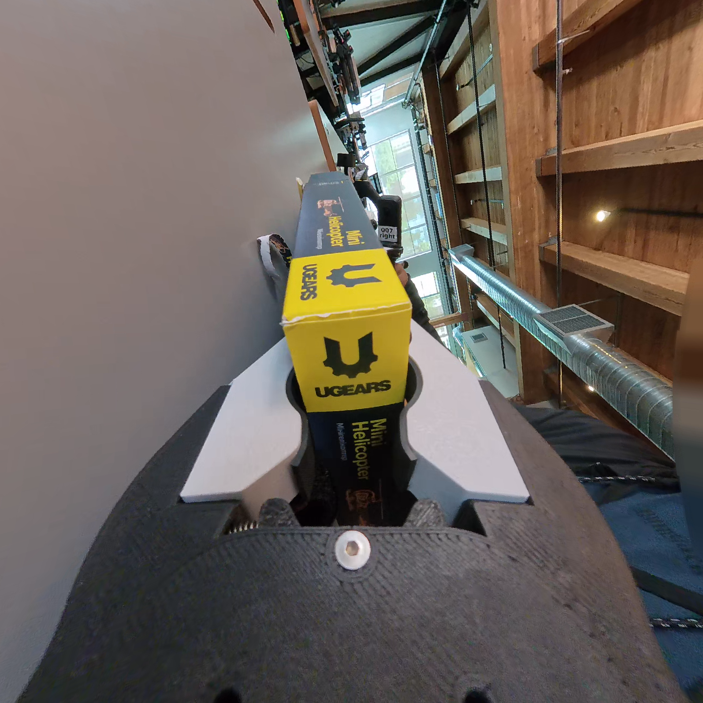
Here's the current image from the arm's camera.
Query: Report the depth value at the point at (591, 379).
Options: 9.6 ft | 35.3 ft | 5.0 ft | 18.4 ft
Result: 9.6 ft
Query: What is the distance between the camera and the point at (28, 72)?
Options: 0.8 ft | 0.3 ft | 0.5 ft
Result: 0.3 ft
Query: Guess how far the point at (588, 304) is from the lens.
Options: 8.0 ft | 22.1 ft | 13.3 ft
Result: 13.3 ft
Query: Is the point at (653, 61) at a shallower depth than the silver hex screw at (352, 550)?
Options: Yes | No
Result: No
